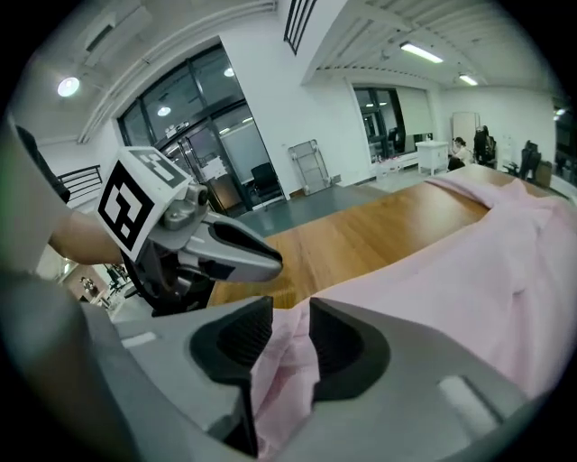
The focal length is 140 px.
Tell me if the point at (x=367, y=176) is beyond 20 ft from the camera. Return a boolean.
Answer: false
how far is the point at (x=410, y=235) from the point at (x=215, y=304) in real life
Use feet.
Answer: Approximately 1.1 ft.
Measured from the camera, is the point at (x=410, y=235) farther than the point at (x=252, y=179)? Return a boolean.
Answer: false
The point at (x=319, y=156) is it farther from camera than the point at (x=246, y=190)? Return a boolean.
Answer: false
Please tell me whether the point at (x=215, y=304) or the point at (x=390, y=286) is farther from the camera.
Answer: The point at (x=215, y=304) lies farther out.
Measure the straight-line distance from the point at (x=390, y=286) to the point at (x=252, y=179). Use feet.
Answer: My estimate is 11.1 ft.
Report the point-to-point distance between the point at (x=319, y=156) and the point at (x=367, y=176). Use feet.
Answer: Looks like 4.8 ft.
